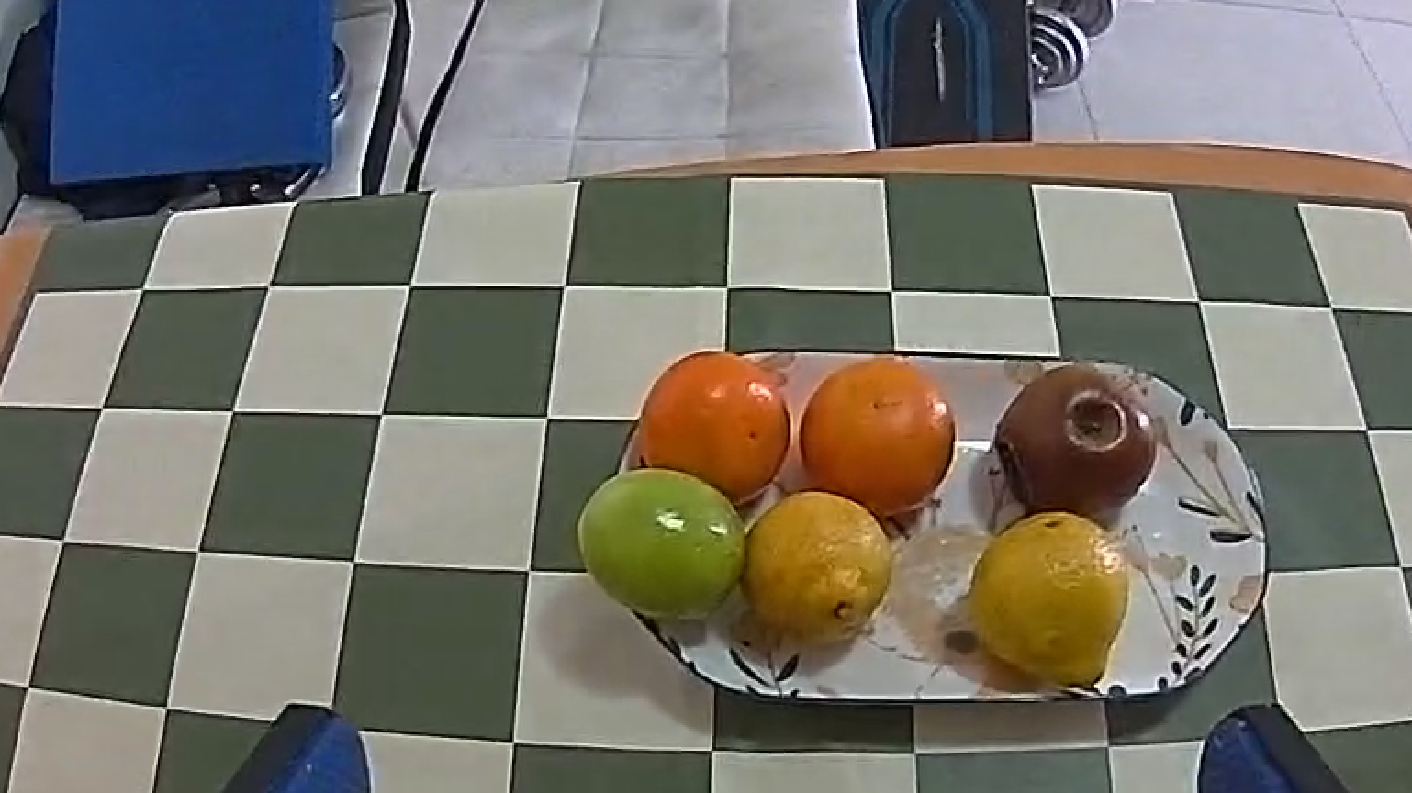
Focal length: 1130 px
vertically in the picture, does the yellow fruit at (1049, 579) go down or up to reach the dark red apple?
up
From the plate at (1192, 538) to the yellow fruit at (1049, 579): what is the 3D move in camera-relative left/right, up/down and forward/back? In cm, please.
left 8.4; down 0.4; back 7.0
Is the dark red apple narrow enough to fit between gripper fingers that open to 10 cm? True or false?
true
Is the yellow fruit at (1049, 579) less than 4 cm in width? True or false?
false
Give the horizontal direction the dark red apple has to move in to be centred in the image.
left
